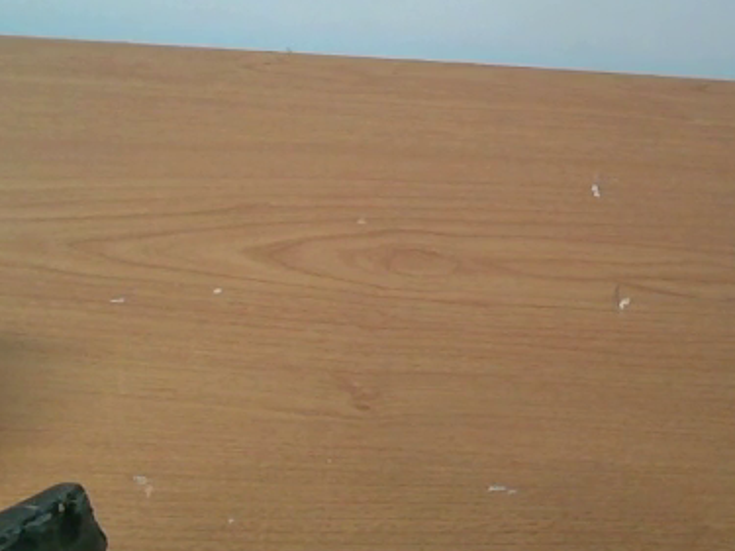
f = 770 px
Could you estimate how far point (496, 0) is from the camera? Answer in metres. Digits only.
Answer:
0.432
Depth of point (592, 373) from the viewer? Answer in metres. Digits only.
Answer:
0.255
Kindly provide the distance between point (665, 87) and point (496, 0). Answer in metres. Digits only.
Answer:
0.109
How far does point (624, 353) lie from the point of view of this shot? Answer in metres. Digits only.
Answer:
0.261
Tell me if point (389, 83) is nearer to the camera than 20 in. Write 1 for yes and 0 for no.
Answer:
1
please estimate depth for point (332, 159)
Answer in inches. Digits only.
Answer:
14.3
